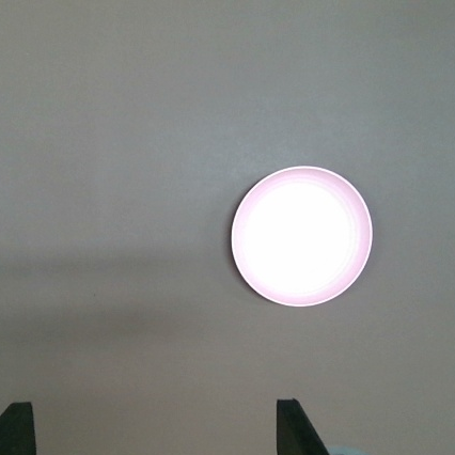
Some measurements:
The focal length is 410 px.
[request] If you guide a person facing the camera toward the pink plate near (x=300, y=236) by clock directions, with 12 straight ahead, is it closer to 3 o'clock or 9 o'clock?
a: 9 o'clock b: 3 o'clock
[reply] a
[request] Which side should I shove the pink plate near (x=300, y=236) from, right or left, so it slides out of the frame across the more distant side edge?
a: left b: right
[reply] b
